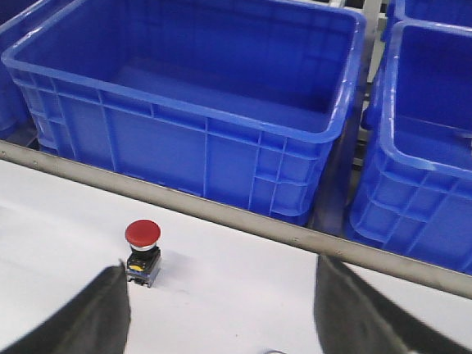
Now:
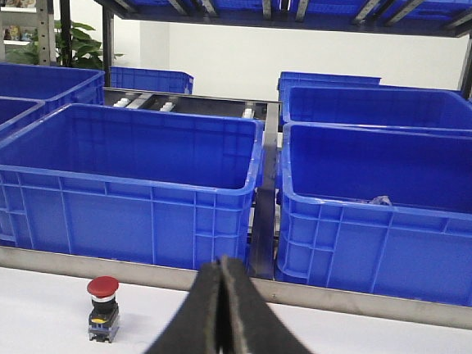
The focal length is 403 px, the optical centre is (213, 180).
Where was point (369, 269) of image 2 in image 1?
[470, 247]
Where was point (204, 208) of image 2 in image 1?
[270, 150]
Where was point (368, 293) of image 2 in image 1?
[458, 271]
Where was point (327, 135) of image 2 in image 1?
[451, 44]
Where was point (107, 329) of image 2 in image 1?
[146, 275]
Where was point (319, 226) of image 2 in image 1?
[419, 193]
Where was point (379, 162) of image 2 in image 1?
out of view
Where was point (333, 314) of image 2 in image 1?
[407, 285]
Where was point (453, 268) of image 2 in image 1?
out of view
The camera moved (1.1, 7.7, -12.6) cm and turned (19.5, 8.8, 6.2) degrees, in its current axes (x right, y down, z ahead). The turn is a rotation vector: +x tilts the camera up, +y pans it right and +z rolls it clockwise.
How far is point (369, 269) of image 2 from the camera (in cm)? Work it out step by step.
In image 1: (470, 247)
Lens distortion: small
With the camera's turn undone = (470, 247) rotated by (-19.5, -8.8, -6.2) degrees = (425, 362)
Disparity in y = 362 - 269 = 93 px
Pixels from centre = 362 - 180 = 182 px
Depth = (focal length * move down - pixels from centre * move ahead) / disparity = (403 * 7.7 - 182 * (-12.6)) / 93 = (3103.1 - (-2293.2)) / 93 = 5396.3 / 93 = 58.0 cm
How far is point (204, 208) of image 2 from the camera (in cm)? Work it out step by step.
In image 1: (270, 150)
Lens distortion: small
With the camera's turn undone = (270, 150) rotated by (-19.5, -8.8, -6.2) degrees = (212, 287)
Disparity in y = 287 - 208 = 79 px
Pixels from centre = 287 - 180 = 107 px
Depth = (focal length * move down - pixels from centre * move ahead) / disparity = (403 * 7.7 - 107 * (-12.6)) / 79 = (3103.1 - (-1348.2)) / 79 = 4451.3 / 79 = 56.3 cm
